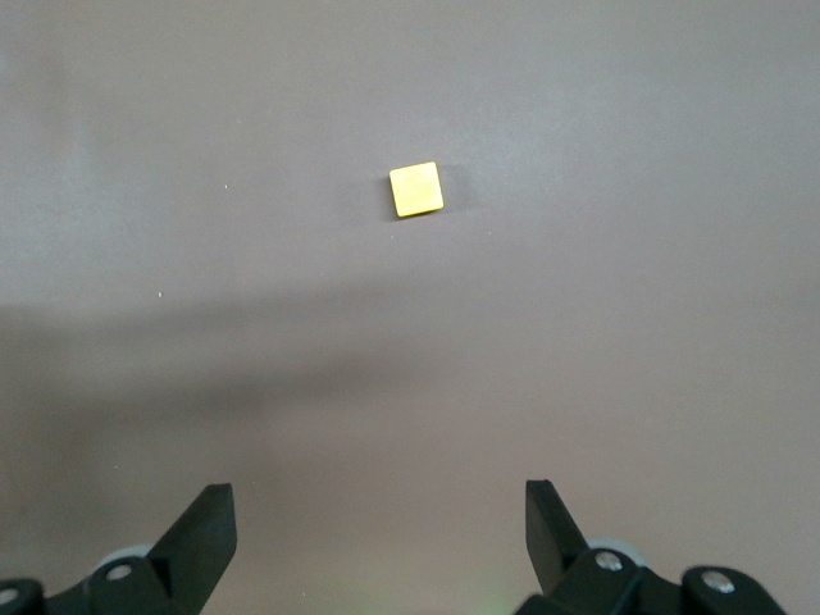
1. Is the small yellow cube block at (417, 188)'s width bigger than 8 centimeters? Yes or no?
no
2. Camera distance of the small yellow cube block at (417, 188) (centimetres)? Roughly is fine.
approx. 53 centimeters
